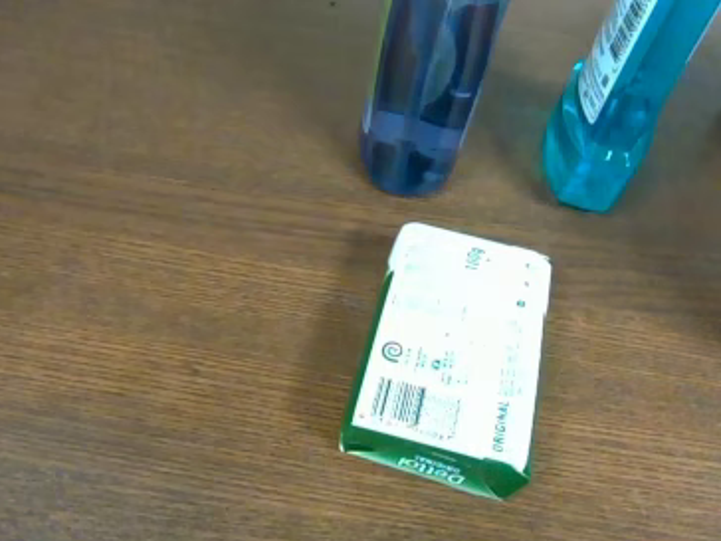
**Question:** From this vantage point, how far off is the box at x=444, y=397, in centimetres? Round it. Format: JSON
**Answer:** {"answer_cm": 19}

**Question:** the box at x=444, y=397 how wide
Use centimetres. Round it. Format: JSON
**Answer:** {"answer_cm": 5}

